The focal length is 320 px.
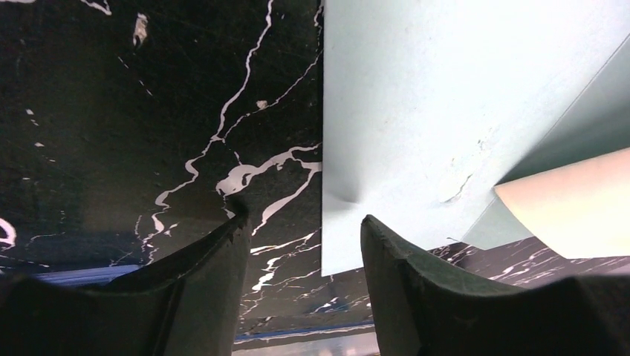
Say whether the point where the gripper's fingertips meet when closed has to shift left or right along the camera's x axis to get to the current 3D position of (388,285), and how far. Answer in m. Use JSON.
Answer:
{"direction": "right", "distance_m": 0.026}

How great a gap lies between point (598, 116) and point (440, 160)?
77 millimetres

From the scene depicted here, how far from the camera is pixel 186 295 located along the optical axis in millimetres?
73

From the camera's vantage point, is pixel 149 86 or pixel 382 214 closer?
pixel 149 86

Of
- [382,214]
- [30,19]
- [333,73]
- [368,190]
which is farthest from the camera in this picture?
[382,214]

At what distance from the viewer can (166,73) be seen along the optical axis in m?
0.084

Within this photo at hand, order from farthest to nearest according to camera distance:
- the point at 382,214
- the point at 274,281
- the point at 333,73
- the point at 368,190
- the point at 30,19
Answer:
the point at 274,281, the point at 382,214, the point at 368,190, the point at 333,73, the point at 30,19

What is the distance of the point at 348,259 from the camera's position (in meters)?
0.222

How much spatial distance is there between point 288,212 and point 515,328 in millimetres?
117

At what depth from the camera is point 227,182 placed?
125mm

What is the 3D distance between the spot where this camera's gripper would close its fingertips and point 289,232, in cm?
2.5

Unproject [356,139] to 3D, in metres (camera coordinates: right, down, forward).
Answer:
(0.018, -0.016, 0.123)

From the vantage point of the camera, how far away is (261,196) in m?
0.138

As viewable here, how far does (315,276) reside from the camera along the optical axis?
0.774ft

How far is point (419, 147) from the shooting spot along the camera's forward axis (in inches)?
5.32

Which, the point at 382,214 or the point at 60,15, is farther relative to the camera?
the point at 382,214

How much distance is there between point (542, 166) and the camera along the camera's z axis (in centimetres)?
17.5

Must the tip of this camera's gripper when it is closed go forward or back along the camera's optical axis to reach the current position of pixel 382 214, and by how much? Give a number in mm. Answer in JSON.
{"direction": "forward", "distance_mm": 28}

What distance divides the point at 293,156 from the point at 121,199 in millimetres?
66

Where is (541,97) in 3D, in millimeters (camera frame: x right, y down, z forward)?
(92, -33, 126)

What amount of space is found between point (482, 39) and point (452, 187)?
89mm

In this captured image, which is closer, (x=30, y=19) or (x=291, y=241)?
(x=30, y=19)

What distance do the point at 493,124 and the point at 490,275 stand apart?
1.010 feet

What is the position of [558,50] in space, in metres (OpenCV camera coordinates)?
(0.085, -0.045, 0.108)

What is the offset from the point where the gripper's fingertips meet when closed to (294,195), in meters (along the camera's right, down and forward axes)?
(-0.004, -0.011, -0.006)

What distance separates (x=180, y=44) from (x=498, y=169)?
159mm

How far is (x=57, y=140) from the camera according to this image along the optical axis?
9.2 centimetres
